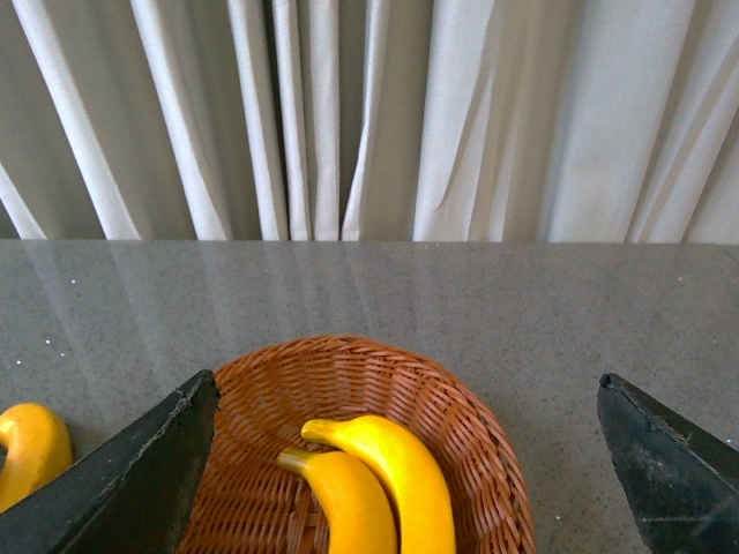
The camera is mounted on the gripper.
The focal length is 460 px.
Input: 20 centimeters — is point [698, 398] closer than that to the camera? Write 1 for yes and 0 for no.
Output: 0
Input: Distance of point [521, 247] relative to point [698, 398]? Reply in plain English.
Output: Roughly 28.4 centimeters.
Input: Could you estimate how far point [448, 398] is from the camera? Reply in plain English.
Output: Maybe 32.1 centimeters.
